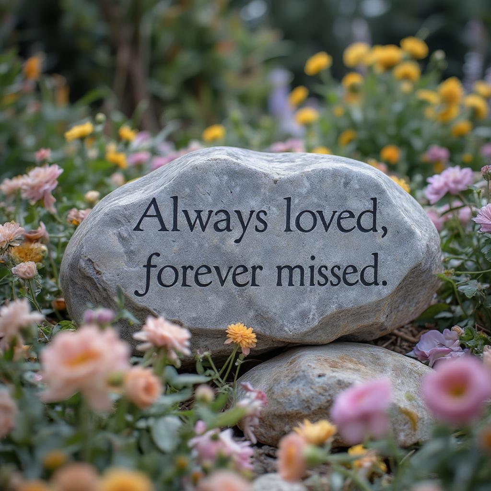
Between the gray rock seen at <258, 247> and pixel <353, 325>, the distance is 116 mm.
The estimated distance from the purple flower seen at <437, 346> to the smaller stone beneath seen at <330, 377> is 140 mm.
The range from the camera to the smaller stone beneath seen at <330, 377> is 701 mm.
